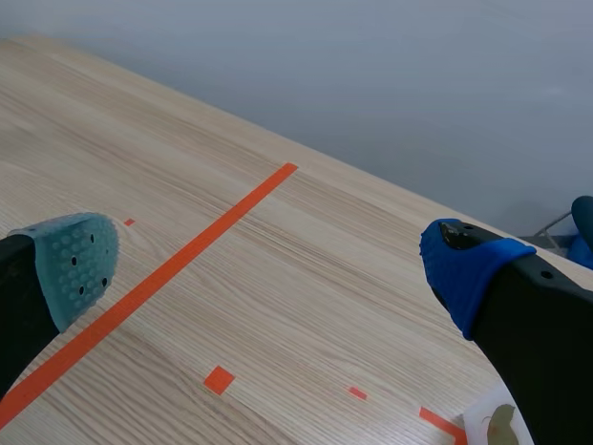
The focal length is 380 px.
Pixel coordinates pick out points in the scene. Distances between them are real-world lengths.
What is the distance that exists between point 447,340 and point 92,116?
0.59 m

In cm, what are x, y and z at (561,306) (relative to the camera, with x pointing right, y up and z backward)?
(4.8, -1.5, -6.6)

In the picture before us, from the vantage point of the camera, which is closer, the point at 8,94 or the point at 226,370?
the point at 226,370

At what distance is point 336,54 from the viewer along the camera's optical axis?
0.59 meters

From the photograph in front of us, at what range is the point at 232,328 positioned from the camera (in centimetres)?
33.4

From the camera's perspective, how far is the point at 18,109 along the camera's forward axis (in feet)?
2.02

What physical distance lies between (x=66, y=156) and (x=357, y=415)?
19.66 inches

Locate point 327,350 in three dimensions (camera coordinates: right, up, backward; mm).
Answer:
(26, -109, -316)

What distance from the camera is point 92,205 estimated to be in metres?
0.45

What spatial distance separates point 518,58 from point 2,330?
617 millimetres

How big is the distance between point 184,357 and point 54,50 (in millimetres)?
777

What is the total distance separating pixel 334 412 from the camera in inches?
11.19

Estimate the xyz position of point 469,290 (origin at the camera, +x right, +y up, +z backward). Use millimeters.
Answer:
(42, -17, -91)

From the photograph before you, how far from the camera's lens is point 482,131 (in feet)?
1.92

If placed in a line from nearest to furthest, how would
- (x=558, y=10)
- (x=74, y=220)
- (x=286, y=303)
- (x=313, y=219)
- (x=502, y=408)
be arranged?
(x=74, y=220) → (x=502, y=408) → (x=286, y=303) → (x=313, y=219) → (x=558, y=10)

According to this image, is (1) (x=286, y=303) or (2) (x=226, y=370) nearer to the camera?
(2) (x=226, y=370)

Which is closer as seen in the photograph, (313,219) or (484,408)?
(484,408)

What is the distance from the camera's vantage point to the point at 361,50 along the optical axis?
1.884 ft

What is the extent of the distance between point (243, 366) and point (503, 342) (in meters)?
0.26

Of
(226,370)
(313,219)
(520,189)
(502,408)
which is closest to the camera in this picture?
(502,408)

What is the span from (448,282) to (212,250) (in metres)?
0.32

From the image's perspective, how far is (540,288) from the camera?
0.231 feet

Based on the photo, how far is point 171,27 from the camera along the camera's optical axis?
2.194 feet
